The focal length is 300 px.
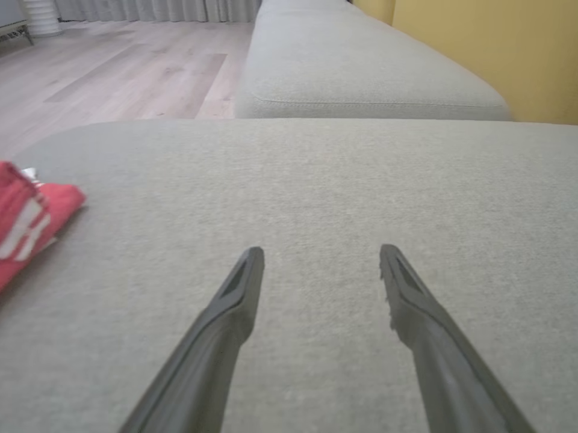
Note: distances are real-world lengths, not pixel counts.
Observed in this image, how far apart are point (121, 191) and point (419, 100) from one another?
50.9 cm

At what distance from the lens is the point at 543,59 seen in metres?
0.52

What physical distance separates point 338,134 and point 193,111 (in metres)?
1.18

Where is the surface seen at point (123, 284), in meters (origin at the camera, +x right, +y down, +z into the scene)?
(-0.094, 0.039, 0.176)

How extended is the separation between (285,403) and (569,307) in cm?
16.8

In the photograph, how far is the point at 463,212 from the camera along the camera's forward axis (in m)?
0.21

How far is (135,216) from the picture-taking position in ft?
0.72

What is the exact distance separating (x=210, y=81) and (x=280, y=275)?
5.628 feet

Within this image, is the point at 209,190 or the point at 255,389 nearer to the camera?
the point at 255,389

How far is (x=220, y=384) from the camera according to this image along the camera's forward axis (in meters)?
0.07

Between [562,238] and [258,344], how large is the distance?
21.8 centimetres

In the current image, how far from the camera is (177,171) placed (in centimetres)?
26.8

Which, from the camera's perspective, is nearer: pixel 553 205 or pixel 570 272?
pixel 570 272

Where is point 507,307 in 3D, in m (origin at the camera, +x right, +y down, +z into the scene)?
(0.123, 0.051, 0.151)

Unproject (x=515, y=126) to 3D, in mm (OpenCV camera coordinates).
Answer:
(288, -116, 347)

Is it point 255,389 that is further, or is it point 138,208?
point 138,208

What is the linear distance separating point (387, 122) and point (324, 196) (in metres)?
0.19

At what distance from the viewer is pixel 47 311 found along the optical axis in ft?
0.54

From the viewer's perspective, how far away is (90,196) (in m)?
0.24

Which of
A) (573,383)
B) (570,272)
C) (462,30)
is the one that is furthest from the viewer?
(462,30)

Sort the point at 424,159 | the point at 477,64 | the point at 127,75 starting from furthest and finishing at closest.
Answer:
the point at 127,75, the point at 477,64, the point at 424,159

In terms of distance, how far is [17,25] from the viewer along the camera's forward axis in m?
2.20

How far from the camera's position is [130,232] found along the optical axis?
8.18 inches
